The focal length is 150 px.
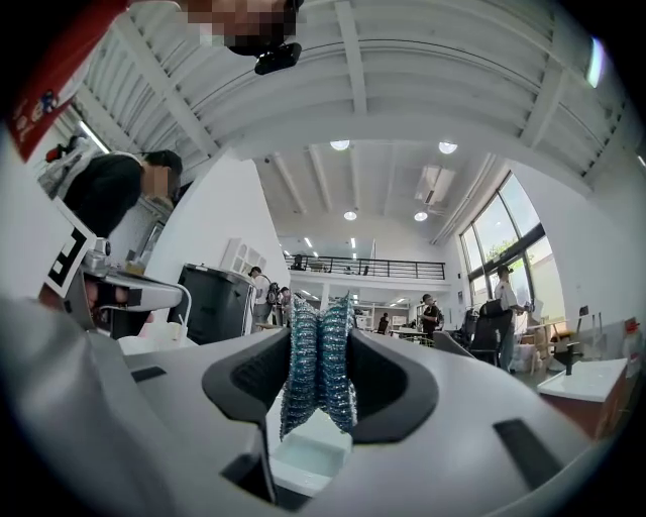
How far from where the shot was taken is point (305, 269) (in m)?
7.177

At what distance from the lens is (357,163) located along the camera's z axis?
489.4 centimetres

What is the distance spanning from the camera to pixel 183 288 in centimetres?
69.2

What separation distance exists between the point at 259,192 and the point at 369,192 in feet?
14.679

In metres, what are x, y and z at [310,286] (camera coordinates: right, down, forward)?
(-0.657, 1.353, 6.882)

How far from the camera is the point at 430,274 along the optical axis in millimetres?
5710

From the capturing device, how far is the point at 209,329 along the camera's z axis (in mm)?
918

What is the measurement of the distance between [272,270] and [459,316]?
6659 mm

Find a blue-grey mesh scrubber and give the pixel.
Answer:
(324, 369)

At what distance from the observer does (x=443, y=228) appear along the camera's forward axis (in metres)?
5.040

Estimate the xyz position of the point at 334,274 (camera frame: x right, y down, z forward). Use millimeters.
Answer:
(421, 744, 6460)

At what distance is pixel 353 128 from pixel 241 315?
1936 millimetres

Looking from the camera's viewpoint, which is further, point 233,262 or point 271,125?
point 233,262

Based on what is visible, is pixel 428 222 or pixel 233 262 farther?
pixel 428 222

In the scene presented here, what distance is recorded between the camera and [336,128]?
113.3cm

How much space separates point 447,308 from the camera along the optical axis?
517.1 centimetres

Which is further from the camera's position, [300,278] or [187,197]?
[300,278]

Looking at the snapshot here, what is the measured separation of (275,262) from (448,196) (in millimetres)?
6278
